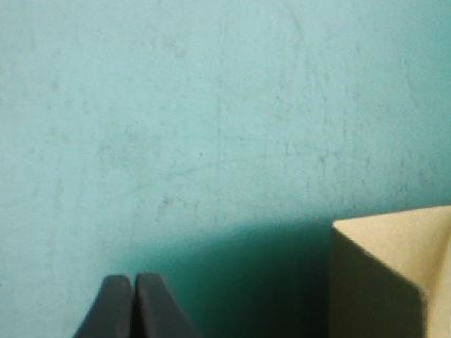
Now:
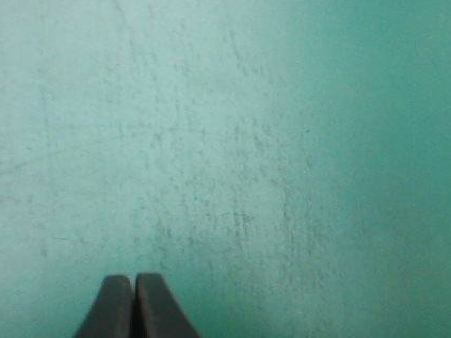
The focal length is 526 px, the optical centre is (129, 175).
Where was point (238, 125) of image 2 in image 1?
[403, 157]
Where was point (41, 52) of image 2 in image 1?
[221, 63]
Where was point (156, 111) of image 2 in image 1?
[322, 132]
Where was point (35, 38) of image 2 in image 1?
[218, 49]
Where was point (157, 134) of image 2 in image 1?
[321, 156]
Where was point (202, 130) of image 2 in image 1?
[366, 158]
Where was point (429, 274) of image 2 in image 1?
out of view
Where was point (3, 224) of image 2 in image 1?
[171, 223]
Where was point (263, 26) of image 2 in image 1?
[440, 57]
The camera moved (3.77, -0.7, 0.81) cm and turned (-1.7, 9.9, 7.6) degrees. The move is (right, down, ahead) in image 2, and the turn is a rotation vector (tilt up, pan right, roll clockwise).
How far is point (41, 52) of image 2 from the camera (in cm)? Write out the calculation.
Match in image 1: (221, 63)
Lens distortion: small
Corrected for the turn = (221, 63) rotated by (1.7, -9.9, -7.6) degrees = (113, 43)
Shift in x = 113 - 41 = 72 px
Pixels from centre = 113 - 129 = -16 px
Depth = (focal length * move right - pixels from centre * move ahead) / shift = (526 * 3.77 - (-16) * 0.81) / 72 = (1983.02 - (-12.96)) / 72 = 1995.98 / 72 = 27.7 cm
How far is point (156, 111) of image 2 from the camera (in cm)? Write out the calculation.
Match in image 1: (322, 132)
Lens distortion: small
Corrected for the turn = (322, 132) rotated by (1.7, -9.9, -7.6) degrees = (217, 100)
Shift in x = 217 - 156 = 61 px
Pixels from centre = 217 - 129 = 88 px
Depth = (focal length * move right - pixels from centre * move ahead) / shift = (526 * 3.77 - 88 * 0.81) / 61 = (1983.02 - 71.28) / 61 = 1911.74 / 61 = 31.3 cm
